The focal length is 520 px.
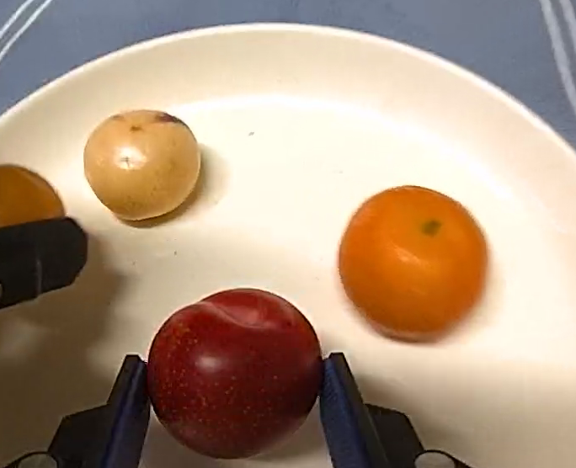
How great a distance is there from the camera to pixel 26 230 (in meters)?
0.112

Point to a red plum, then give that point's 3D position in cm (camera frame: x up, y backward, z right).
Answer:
(235,370), at (-2.8, -10.3, -1.1)

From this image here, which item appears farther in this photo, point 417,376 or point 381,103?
point 381,103

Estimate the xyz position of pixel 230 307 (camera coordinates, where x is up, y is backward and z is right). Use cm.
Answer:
(-1.7, -11.5, -1.3)

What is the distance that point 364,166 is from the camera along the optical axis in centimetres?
18.2

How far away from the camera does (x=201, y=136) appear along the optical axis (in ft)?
0.626

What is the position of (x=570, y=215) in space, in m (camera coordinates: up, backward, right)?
(0.006, -0.151, 0.092)

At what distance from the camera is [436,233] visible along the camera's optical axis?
134 millimetres

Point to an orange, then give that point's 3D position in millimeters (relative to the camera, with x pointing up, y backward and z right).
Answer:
[412,261], at (-7, -132, 32)

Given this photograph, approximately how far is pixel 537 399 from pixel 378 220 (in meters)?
0.073

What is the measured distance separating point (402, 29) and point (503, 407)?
17.5 cm

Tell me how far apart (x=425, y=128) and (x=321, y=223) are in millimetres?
52

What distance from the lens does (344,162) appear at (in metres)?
0.184

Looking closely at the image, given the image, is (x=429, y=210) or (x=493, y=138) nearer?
(x=429, y=210)

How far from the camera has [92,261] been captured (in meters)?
0.171

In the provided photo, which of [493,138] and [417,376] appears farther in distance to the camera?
[493,138]

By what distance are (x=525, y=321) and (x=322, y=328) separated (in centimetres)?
6.5

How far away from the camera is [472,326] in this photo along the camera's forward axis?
15.4 centimetres

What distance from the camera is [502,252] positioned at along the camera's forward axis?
6.31 inches

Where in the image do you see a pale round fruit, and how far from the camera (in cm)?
[142, 164], 16.0 cm
